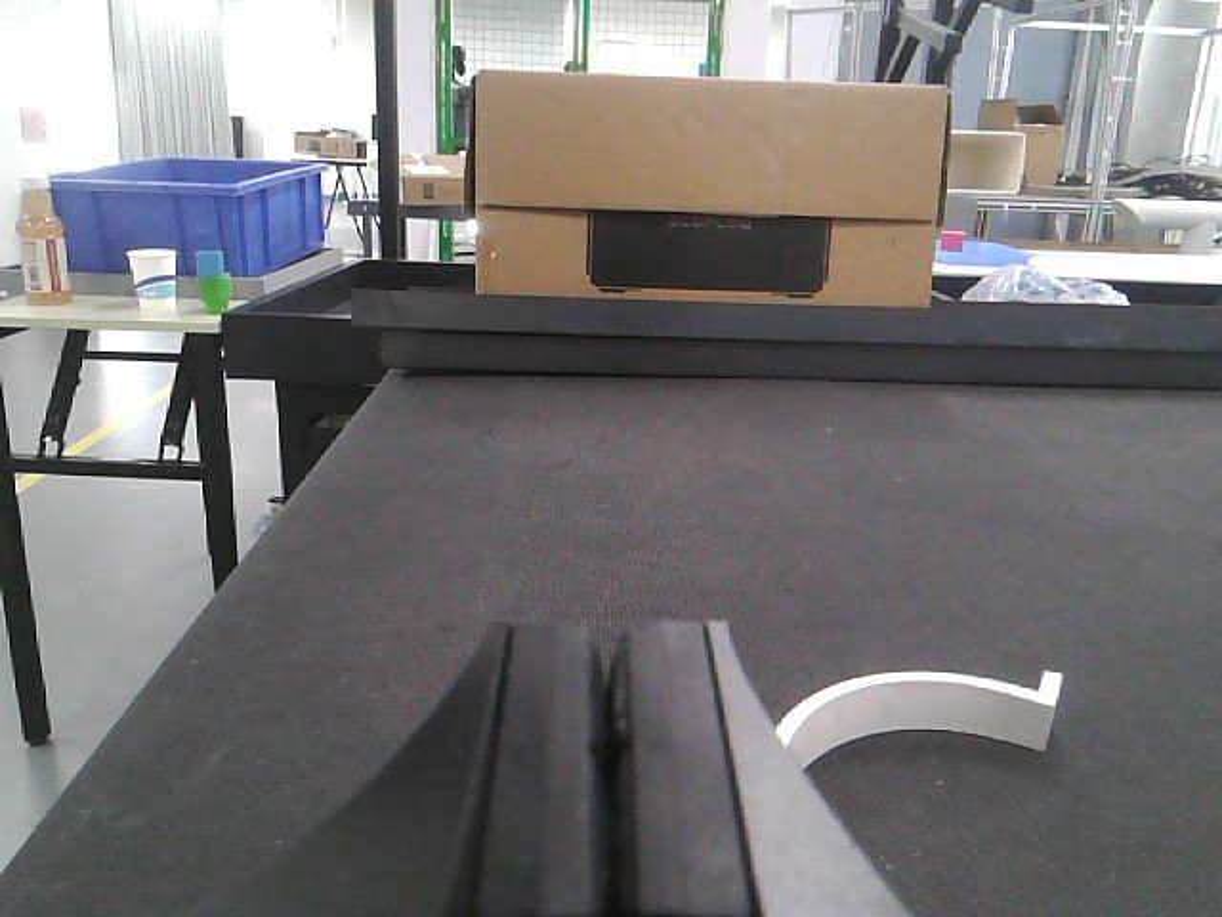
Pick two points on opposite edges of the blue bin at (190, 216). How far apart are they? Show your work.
Real span ≈ 42.2 cm
Endpoints: (57, 213), (322, 220)
Span in the image = √((322 − 57)² + (220 − 213)²) = 265 px
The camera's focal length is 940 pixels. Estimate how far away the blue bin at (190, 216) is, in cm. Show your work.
Depth = focal length × real span / span in the image = 940 × 42.2 / 265 = 149.7 cm
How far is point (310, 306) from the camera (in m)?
1.449
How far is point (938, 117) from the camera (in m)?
0.910
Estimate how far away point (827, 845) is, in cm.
7.5
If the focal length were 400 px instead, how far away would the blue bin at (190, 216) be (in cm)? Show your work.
Depth = focal length × real span / span in the image = 400 × 42.2 / 265 = 63.7 cm
